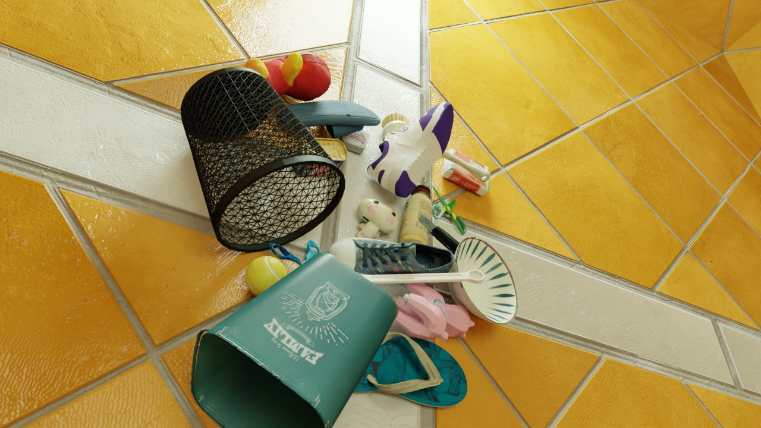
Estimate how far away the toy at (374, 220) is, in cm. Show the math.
Edge pixels: (358, 224), (398, 224)
True size ≈ 7.7 cm
Size in the image = 398 − 358 = 40 px
Focal length ≈ 550 px
Depth = focal length × true size ÷ size in the image = 550 × 7.7 ÷ 40 = 105.9 cm
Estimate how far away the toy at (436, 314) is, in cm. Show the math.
Edge pixels: (397, 296), (464, 337)
True size ≈ 13.7 cm
Size in the image = √((464 − 397)² + (337 − 296)²) = 79 px
Depth = focal length × true size ÷ size in the image = 550 × 13.7 ÷ 79 = 95.4 cm
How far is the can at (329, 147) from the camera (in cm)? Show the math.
Edge pixels: (293, 169), (345, 146)
True size ≈ 11.0 cm
Size in the image = √((345 − 293)² + (169 − 146)²) = 57 px
Depth = focal length × true size ÷ size in the image = 550 × 11.0 ÷ 57 = 106.1 cm
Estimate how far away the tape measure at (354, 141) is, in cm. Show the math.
Edge pixels: (340, 139), (367, 139)
True size ≈ 5.7 cm
Size in the image = 367 − 340 = 27 px
Depth = focal length × true size ÷ size in the image = 550 × 5.7 ÷ 27 = 116.1 cm
